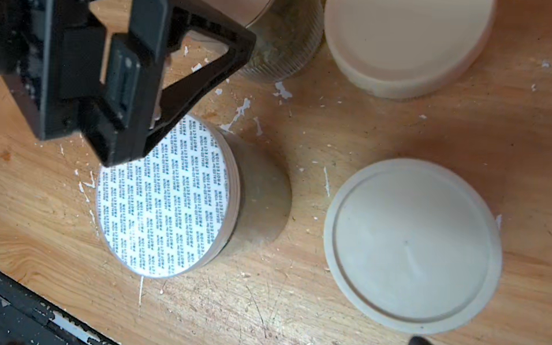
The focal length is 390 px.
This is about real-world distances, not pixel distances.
distance from the point at (x=109, y=267) to the point at (x=300, y=244) is roughly 18.7 cm
distance from the point at (x=503, y=132) to the point at (x=392, y=238) is roughly 11.6 cm
distance from the point at (x=256, y=272) to the point at (x=217, y=211) is roughly 13.4 cm
The point at (x=300, y=244) lies at roughly 30.3 cm from the camera.
In this photo, of the point at (x=256, y=272) and the point at (x=392, y=238), the more distant one is the point at (x=256, y=272).
The distance between the lens and the point at (x=109, y=267) is 35.6 cm.
